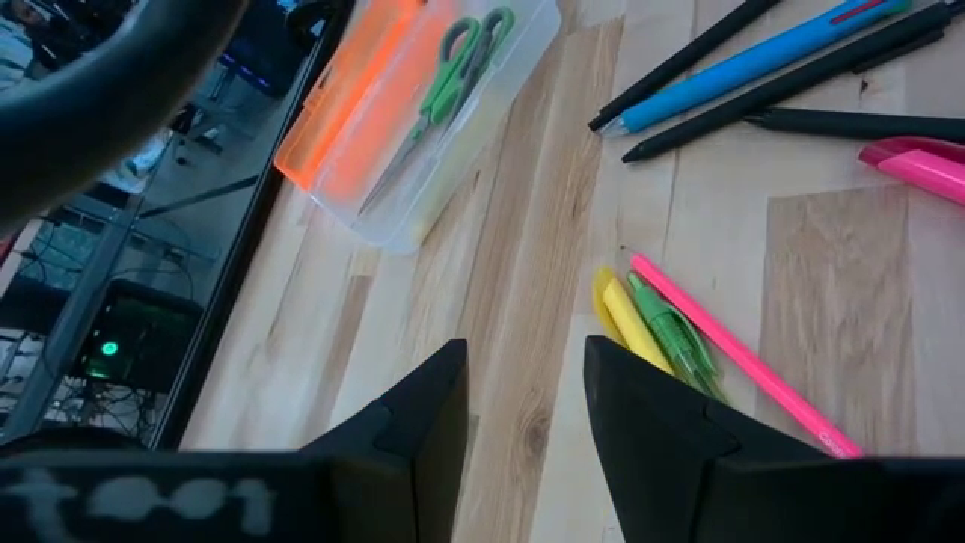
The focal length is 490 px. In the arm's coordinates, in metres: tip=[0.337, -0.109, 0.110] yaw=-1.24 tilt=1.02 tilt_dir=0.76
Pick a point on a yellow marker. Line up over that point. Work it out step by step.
Yellow marker: at (621, 308)
Spot straight below the gripper: (683, 452)
Offset right in the picture ≈ -0.012 m
Offset up in the picture ≈ 0.063 m
Picture right, in the arm's axes = (cos(yaw), sin(yaw)) = (cos(-1.24), sin(-1.24)) = (0.325, -0.946)
Picture up, in the arm's axes = (-sin(yaw), cos(yaw)) = (0.946, 0.325)
Move = offset right × picture right + offset up × picture up = -0.012 × (0.325, -0.946) + 0.063 × (0.946, 0.325) = (0.056, 0.032) m
Goal = tip + move = (0.337, -0.109) + (0.056, 0.032) = (0.393, -0.077) m
Distance to move = √(0.056² + 0.032²) = 0.064 m
Lined up already (within 0.02 m)? 0.064 ≥ 0.02, so no
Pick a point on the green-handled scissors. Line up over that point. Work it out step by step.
Green-handled scissors: at (474, 38)
Spot straight below the gripper: (683, 452)
Offset right in the picture ≈ -0.088 m
Offset up in the picture ≈ 0.317 m
Picture right, in the arm's axes = (cos(yaw), sin(yaw)) = (cos(-1.24), sin(-1.24)) = (0.325, -0.946)
Picture up, in the arm's axes = (-sin(yaw), cos(yaw)) = (0.946, 0.325)
Move = offset right × picture right + offset up × picture up = -0.088 × (0.325, -0.946) + 0.317 × (0.946, 0.325) = (0.271, 0.186) m
Goal = tip + move = (0.337, -0.109) + (0.271, 0.186) = (0.608, 0.077) m
Distance to move = √(0.271² + 0.186²) = 0.329 m
Lined up already (within 0.02 m)? 0.329 ≥ 0.02, so no
